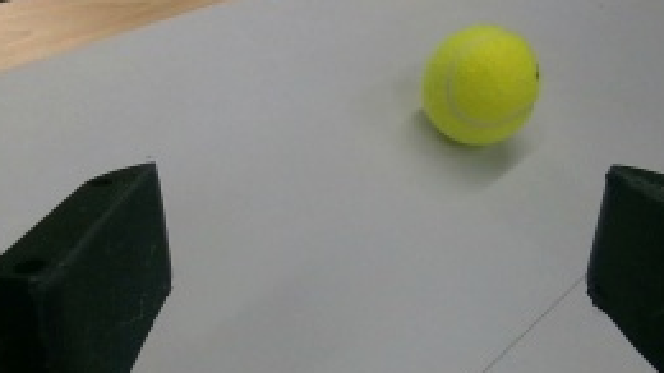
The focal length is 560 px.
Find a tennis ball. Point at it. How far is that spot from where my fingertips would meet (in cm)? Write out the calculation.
Where the fingertips would meet: at (369, 221), depth ≈ 10.8 cm
Tennis ball: at (481, 72), depth ≈ 29.1 cm
Ahead = object depth - fingertip depth = 29.1 - 10.8 = 18.3 cm
Right of the fingertips ≈ 6.7 cm
Down from the fingertips ≈ -8.6 cm
Distance = sqrt(ahead^2 + right^2 + down^2) = sqrt(18.3^2 + 6.7^2 + (-8.6)^2) = 21.3 cm
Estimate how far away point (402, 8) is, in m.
0.419
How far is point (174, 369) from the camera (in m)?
0.224
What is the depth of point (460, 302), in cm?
26.6
